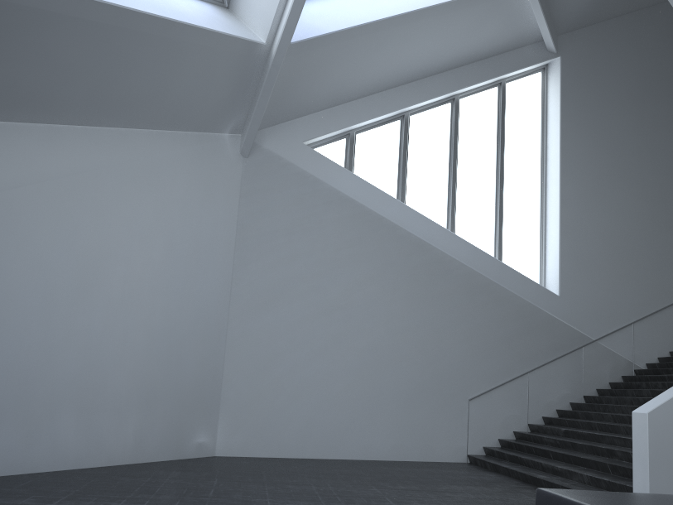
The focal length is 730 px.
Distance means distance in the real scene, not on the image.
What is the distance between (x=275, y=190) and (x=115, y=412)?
5.36 meters

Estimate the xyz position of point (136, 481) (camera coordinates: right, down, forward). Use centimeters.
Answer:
(-253, 289, 933)

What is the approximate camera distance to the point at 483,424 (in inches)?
605

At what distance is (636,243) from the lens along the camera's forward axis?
58.3 ft

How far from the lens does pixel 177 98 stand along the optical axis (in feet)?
38.5

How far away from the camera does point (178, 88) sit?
11582 millimetres

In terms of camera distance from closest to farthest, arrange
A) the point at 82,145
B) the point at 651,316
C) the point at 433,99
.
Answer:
the point at 82,145
the point at 433,99
the point at 651,316

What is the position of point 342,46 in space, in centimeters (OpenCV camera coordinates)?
(11, -385, 1370)

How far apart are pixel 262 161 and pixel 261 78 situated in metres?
1.80

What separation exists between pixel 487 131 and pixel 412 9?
428cm

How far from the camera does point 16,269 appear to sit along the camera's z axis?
9.29 metres

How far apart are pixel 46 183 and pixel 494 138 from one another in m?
10.9

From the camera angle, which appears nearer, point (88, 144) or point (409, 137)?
point (88, 144)

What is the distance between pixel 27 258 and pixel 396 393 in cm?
784

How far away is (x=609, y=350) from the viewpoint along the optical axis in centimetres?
1696

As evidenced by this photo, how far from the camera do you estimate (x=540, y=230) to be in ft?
57.1

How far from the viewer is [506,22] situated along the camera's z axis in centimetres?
1606

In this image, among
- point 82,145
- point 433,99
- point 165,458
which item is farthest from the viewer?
point 433,99

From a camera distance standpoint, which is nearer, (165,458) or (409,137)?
(165,458)

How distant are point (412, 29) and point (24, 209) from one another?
8.38 m

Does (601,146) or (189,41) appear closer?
(189,41)

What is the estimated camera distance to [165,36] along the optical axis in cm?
1044

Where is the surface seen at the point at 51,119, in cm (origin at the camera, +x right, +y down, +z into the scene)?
(-387, -181, 1001)
